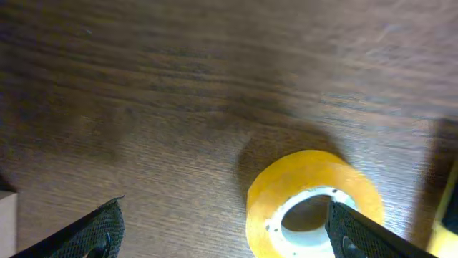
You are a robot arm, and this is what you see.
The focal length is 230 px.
Sideways distance, fingertips to the yellow tape roll located at (x=313, y=204)?
Answer: Right: 43 mm
Along the gripper's forward direction, how far do the fingertips have left to the yellow tape roll located at (x=313, y=204)?
Answer: Around 18 mm
